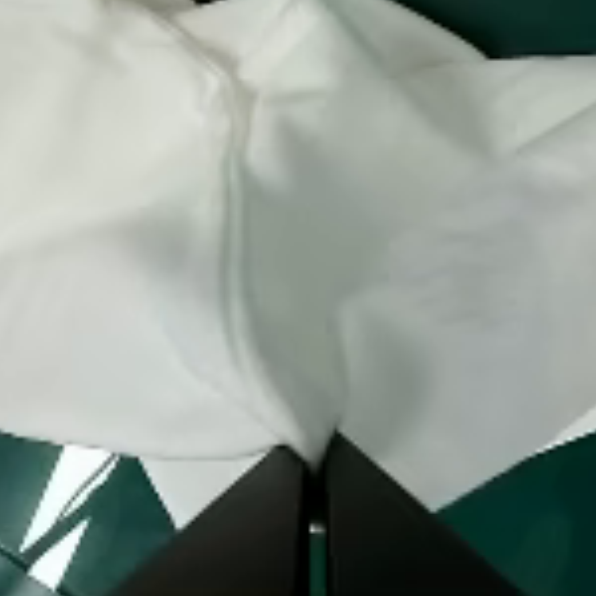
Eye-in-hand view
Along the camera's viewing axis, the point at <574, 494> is 330 millimetres out.
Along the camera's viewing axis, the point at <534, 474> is 331 millimetres out.
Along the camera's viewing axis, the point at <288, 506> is 131 millimetres out.
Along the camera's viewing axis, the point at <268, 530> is 122 millimetres out.
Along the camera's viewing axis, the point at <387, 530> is 124 millimetres out.
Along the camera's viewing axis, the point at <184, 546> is 117 millimetres out.
